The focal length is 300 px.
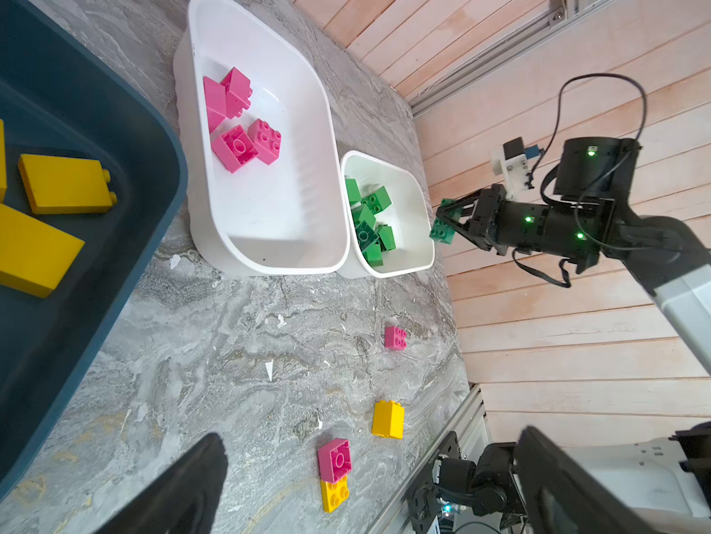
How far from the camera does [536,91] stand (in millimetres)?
678

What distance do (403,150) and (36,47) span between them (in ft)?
1.98

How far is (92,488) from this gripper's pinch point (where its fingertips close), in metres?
0.22

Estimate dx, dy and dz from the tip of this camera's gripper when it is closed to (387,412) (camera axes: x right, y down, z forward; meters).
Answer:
(0.042, 0.139, 0.322)

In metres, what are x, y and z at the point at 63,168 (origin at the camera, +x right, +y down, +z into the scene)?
(-0.193, -0.061, 0.209)

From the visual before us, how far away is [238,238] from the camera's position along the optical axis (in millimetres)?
315

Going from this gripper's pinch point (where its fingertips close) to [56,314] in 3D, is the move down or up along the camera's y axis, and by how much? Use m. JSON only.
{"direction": "up", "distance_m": 0.025}

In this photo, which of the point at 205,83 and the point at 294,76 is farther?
the point at 294,76

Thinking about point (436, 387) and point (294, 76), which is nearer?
point (294, 76)

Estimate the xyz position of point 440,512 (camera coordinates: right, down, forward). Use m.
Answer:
(0.146, 0.392, 0.492)

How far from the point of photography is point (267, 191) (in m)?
0.36

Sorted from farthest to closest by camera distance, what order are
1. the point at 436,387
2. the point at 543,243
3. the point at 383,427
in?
the point at 436,387
the point at 383,427
the point at 543,243

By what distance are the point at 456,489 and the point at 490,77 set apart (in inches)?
32.89

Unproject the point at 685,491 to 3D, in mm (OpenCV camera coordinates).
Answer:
(369, 233, 309)

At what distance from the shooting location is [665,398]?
1.853ft

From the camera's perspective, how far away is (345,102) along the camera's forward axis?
0.54m

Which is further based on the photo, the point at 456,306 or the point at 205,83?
the point at 456,306

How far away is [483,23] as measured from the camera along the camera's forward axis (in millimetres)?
644

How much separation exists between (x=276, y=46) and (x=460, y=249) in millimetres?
612

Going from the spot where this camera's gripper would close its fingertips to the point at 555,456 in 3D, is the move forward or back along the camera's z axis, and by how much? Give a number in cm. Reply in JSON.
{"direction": "back", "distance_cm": 2.0}

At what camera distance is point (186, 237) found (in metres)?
0.28

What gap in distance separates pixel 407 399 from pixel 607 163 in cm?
40.9

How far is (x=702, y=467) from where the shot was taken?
0.30 metres

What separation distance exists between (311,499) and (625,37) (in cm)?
92.3

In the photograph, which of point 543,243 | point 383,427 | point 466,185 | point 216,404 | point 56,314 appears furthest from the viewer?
point 466,185

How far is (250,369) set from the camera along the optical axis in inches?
11.74

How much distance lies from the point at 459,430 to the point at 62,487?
62.6cm
